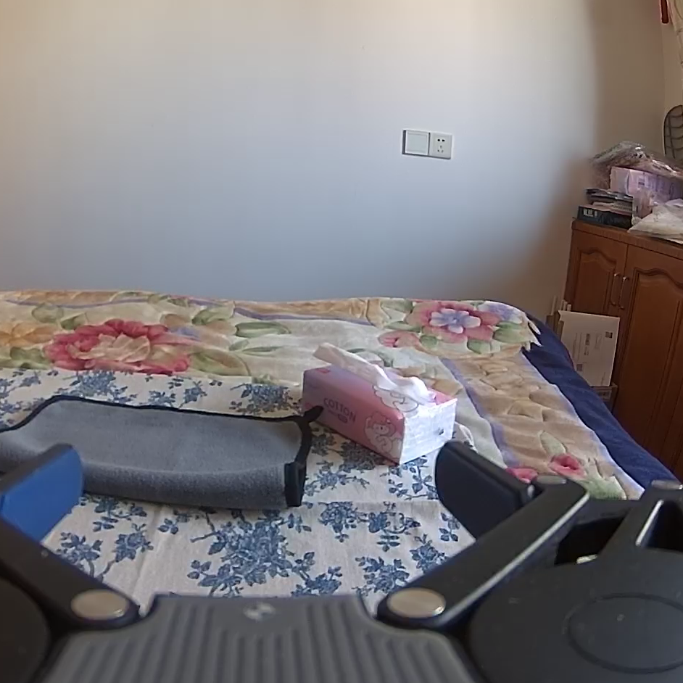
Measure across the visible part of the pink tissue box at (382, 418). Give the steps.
Physical span ≈ 16.6 cm
Edge pixels: (302, 399), (452, 436)
Span in the image = sqrt((452 - 302)^2 + (436 - 399)^2) = 154 px
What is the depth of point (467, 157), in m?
1.623
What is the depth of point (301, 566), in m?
0.345
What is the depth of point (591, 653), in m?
0.043
